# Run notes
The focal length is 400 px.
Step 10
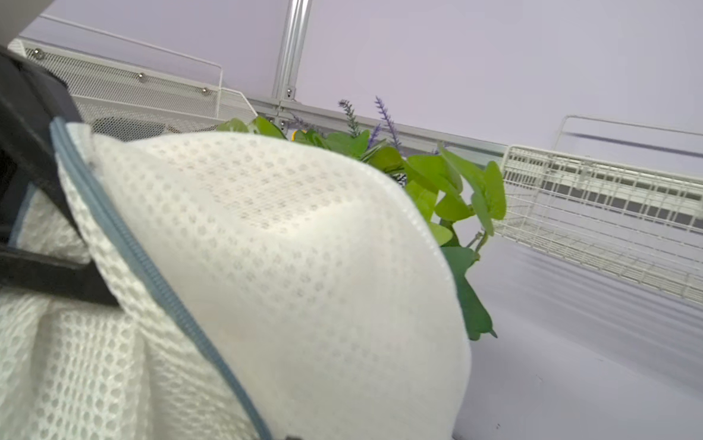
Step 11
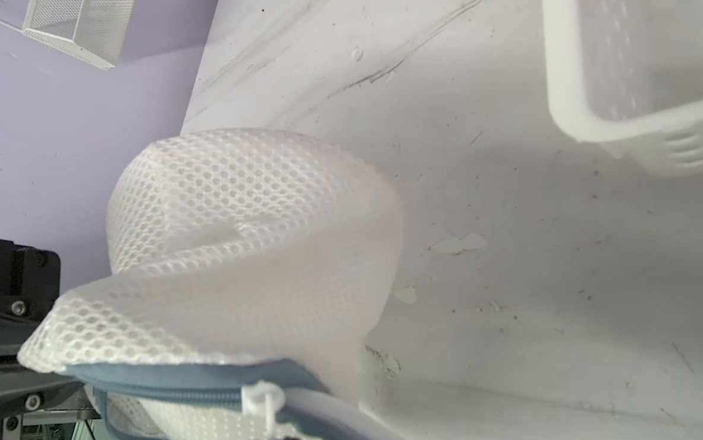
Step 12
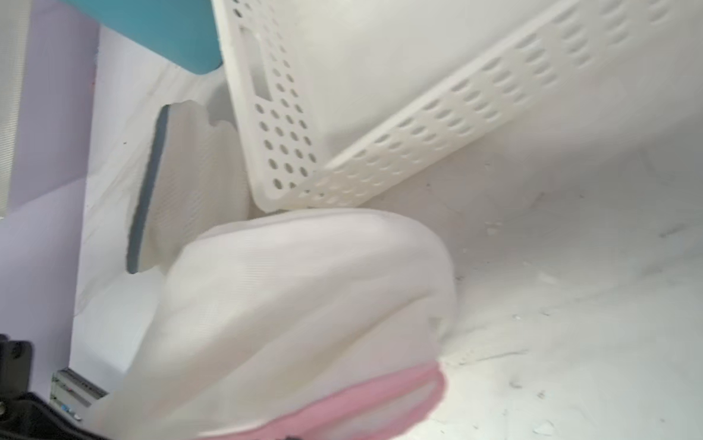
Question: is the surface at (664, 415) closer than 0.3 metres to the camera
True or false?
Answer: True.

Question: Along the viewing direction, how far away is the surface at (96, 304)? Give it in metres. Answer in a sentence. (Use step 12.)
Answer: I'd say 0.566 metres.

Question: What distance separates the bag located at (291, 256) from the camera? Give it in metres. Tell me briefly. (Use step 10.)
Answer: Depth: 0.099 metres.

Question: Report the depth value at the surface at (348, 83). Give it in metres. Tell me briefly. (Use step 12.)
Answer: 0.330 metres or so.

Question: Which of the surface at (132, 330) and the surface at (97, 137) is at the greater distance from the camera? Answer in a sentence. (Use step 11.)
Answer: The farther one is the surface at (97, 137).

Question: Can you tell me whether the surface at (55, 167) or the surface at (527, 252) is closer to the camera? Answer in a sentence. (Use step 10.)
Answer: It's the surface at (55, 167).

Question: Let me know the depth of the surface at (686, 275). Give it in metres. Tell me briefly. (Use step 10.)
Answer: Approximately 0.486 metres.

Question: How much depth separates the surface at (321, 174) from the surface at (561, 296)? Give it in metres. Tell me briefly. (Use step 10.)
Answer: Estimated 0.433 metres.

